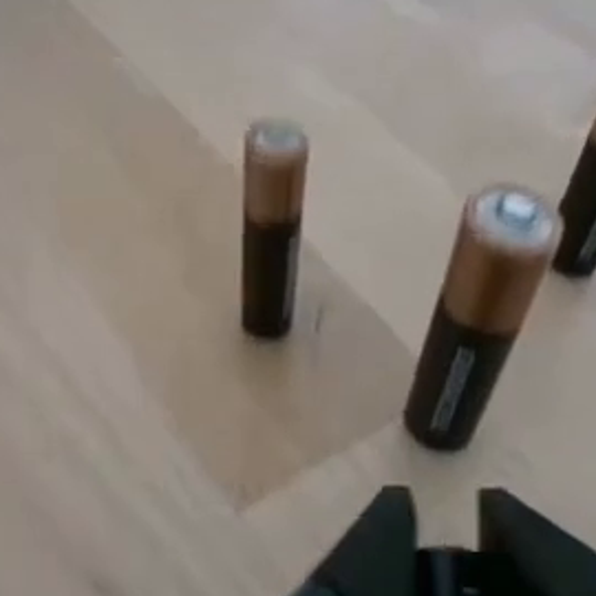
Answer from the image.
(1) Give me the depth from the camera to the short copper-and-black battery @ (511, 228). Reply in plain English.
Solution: Estimated at 0.094 m.
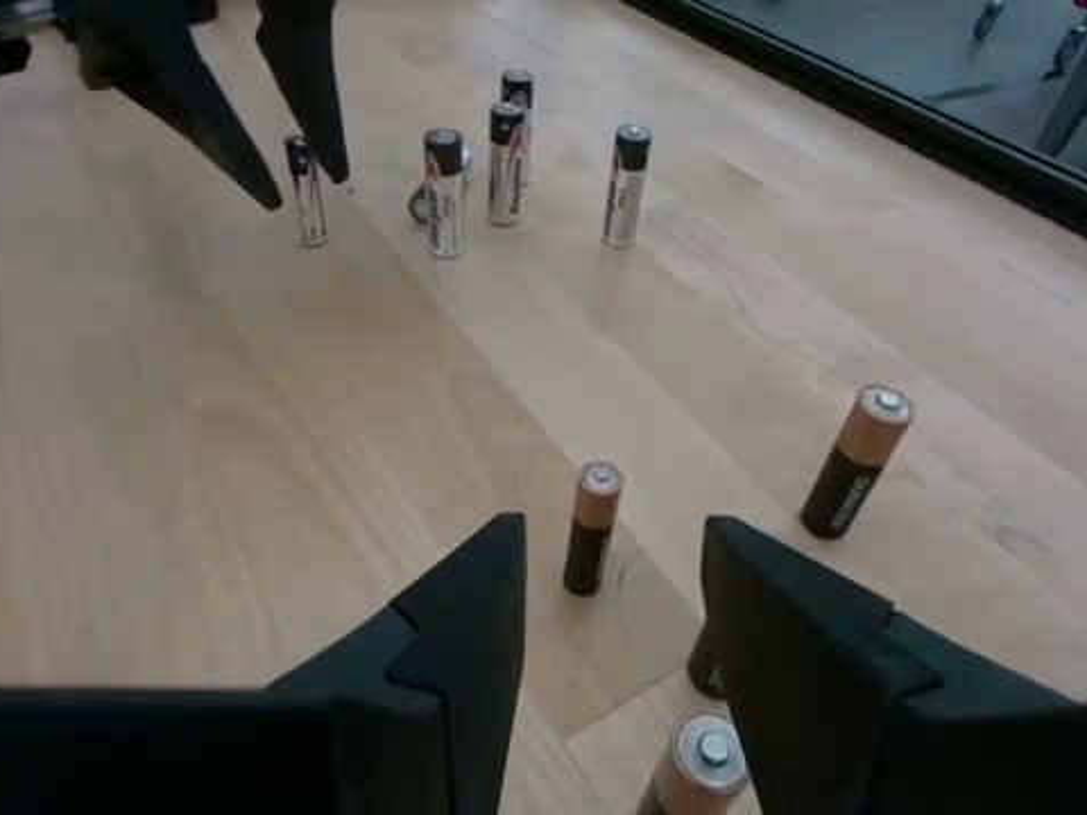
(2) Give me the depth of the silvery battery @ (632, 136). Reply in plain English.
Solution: Estimated at 0.276 m.
